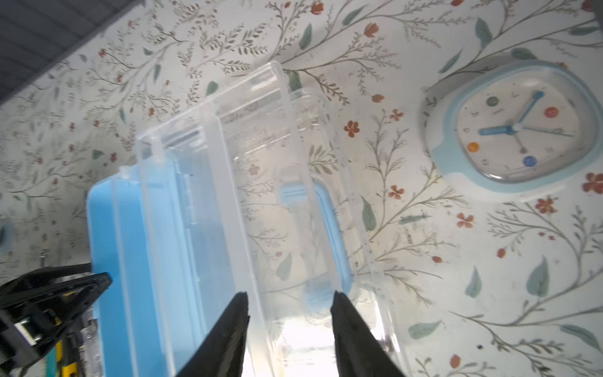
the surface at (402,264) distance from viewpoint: 21.1 centimeters
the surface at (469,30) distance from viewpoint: 20.6 centimeters
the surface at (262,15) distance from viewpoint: 28.6 centimeters
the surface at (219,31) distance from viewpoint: 30.8 centimeters
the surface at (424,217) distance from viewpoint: 20.7 centimeters
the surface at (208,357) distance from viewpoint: 6.1 centimeters
